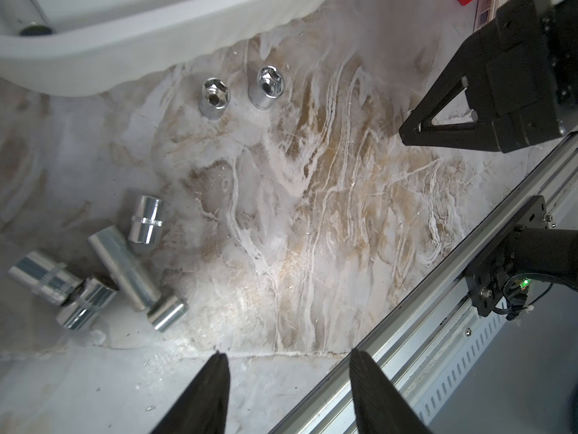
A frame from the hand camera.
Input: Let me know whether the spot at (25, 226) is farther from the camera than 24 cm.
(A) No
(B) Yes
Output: (A) No
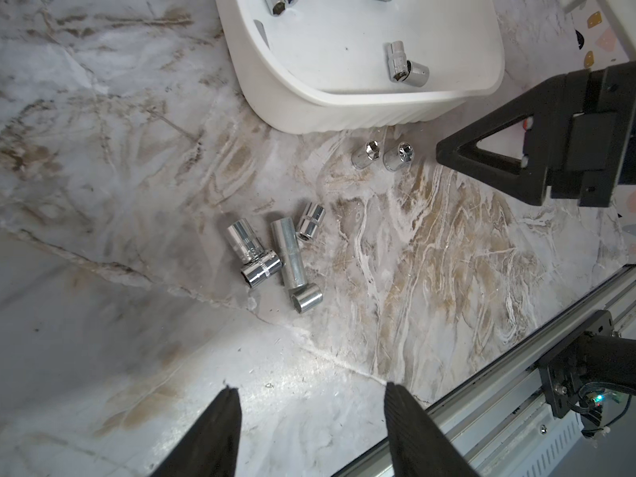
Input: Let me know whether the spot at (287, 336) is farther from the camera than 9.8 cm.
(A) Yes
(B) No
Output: (A) Yes
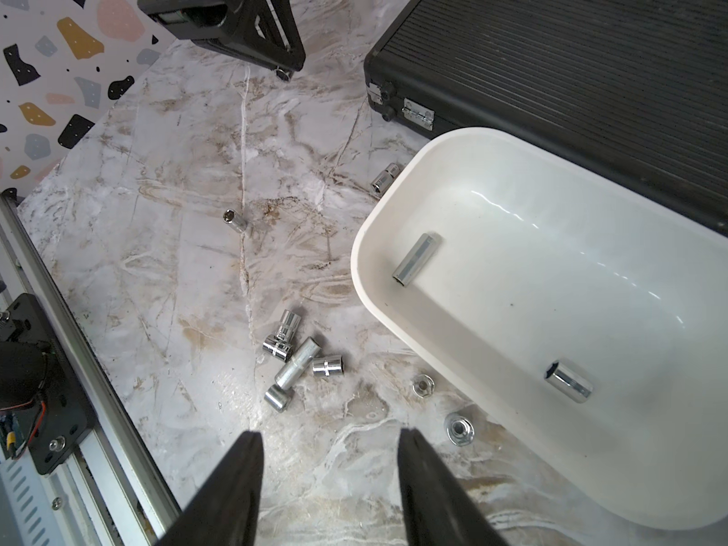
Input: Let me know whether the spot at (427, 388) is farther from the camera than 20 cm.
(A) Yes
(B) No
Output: (A) Yes
